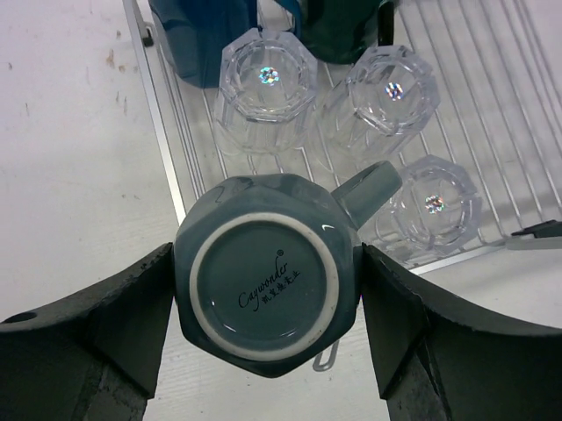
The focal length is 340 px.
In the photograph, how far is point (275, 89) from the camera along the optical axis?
220 mm

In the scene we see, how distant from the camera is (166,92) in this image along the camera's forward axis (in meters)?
0.348

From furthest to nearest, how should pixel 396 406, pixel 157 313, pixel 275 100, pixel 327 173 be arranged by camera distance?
1. pixel 327 173
2. pixel 275 100
3. pixel 157 313
4. pixel 396 406

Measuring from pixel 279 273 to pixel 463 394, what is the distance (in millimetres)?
58

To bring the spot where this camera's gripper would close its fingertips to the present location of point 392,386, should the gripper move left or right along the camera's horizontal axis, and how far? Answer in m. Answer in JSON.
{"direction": "right", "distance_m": 0.041}

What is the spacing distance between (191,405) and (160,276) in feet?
0.782

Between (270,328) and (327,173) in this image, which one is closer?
(270,328)

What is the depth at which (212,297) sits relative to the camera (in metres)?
0.107

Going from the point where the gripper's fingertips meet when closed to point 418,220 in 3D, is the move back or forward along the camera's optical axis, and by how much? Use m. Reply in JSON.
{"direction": "forward", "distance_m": 0.072}

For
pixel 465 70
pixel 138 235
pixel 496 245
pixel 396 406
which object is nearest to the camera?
pixel 396 406

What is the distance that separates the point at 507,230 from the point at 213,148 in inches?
12.94

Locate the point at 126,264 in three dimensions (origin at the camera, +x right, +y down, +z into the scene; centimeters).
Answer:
(-14.9, 4.8, 31.8)

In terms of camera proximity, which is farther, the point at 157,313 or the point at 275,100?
the point at 275,100

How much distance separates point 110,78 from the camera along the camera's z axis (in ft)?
1.125

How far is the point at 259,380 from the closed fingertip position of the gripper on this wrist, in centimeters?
21.6

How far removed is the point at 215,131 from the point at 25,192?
187 millimetres

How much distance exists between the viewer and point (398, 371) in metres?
0.100

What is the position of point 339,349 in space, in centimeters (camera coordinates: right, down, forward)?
(5.1, 13.3, 33.2)

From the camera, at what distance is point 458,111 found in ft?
1.257

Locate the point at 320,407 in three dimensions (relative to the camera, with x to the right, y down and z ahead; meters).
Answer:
(0.033, 0.184, 0.322)

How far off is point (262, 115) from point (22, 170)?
25.6 centimetres

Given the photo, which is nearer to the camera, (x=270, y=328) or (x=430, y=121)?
(x=270, y=328)

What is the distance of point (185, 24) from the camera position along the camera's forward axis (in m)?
0.225

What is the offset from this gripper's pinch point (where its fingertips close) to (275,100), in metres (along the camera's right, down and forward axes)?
(0.001, -0.097, 0.071)

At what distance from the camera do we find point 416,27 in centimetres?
39.5

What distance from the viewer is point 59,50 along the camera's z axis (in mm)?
341

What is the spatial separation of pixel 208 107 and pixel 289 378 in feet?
0.916
